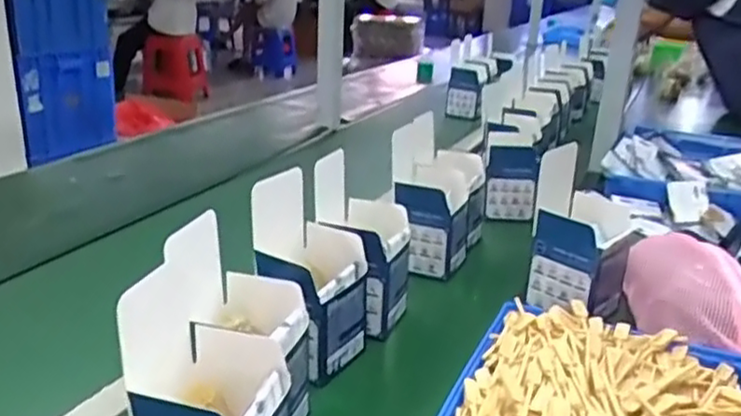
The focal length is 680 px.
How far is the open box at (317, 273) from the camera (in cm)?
66.0
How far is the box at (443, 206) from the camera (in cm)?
92.0
